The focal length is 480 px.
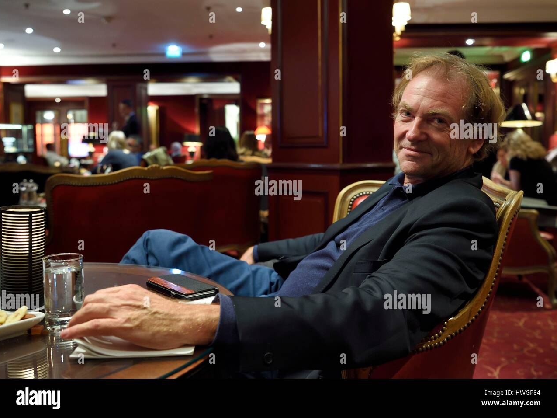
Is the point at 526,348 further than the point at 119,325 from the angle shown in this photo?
Yes

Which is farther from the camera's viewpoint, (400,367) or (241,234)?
(241,234)

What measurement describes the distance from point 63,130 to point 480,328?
4012 mm

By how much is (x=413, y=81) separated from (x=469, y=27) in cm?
715

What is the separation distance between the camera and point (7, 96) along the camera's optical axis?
11513mm

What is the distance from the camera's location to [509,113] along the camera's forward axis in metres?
5.16

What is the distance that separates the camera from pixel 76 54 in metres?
10.5

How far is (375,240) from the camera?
1.20 metres

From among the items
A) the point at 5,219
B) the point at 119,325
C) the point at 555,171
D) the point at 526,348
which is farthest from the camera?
the point at 555,171

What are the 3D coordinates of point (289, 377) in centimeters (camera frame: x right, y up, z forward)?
(3, -40, 115)

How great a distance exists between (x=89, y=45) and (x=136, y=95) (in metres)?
1.54

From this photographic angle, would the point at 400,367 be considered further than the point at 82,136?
No

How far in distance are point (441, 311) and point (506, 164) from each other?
472 centimetres

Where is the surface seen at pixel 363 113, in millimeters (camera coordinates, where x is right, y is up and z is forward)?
(632, 711, 3580)

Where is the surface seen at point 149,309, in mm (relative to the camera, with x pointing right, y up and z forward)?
(-222, -173, 834)

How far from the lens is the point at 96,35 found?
28.9 ft

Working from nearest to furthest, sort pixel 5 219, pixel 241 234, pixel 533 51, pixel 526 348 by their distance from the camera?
pixel 5 219 → pixel 526 348 → pixel 241 234 → pixel 533 51

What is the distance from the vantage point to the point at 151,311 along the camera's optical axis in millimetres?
832

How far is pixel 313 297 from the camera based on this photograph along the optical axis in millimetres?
935

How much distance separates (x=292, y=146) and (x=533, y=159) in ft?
7.26

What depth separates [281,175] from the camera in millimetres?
3893

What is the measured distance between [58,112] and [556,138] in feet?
51.5

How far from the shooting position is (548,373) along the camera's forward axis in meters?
2.37
